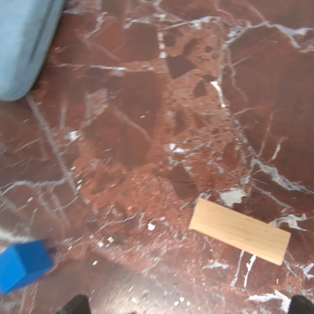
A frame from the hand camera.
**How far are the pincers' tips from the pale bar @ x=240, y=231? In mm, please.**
approx. 89 mm

